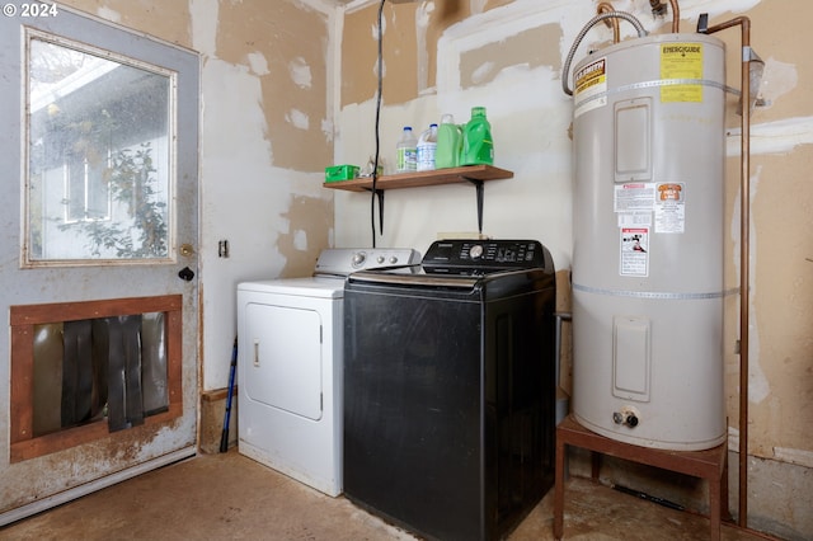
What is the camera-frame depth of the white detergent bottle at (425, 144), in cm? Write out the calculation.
Edge pixels: (430, 123), (427, 170)
Physical size parallel to the image plane ≈ 23.7 cm
Size in the image = √((430 − 427)² + (170 − 123)²) = 47 px
Focal length ≈ 430 px
Depth = focal length × physical size / size in the image = 430 × 23.7 / 47 = 216.8 cm
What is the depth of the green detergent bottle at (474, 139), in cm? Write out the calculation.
Edge pixels: (477, 106), (476, 165)
Physical size parallel to the image plane ≈ 27.7 cm
Size in the image = √((477 − 476)² + (165 − 106)²) = 59 px
Depth = focal length × physical size / size in the image = 430 × 27.7 / 59 = 201.9 cm
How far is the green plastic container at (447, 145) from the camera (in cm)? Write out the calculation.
Edge pixels: (451, 114), (446, 168)
Physical size parallel to the image plane ≈ 26.4 cm
Size in the image = √((451 − 446)² + (168 − 114)²) = 54 px
Depth = focal length × physical size / size in the image = 430 × 26.4 / 54 = 210.2 cm
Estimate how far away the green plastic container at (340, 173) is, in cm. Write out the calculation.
Edge pixels: (324, 174), (359, 171)
Physical size parallel to the image plane ≈ 20.5 cm
Size in the image = √((359 − 324)² + (174 − 171)²) = 35 px
Depth = focal length × physical size / size in the image = 430 × 20.5 / 35 = 251.9 cm
